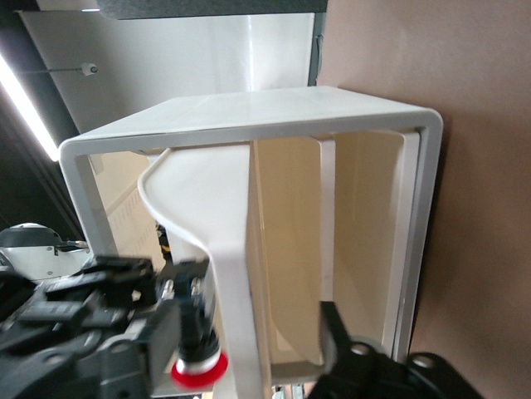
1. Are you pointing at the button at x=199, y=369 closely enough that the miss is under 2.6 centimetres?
No
